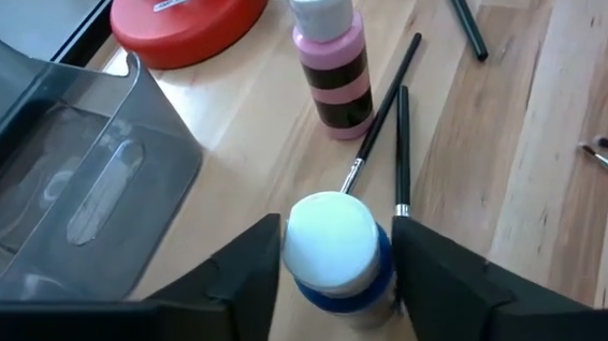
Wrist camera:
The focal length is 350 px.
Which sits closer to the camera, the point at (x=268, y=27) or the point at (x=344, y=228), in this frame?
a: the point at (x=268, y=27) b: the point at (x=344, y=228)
b
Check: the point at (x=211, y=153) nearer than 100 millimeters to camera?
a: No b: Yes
a
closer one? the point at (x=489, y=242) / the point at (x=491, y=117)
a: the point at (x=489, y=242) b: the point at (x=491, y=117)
a
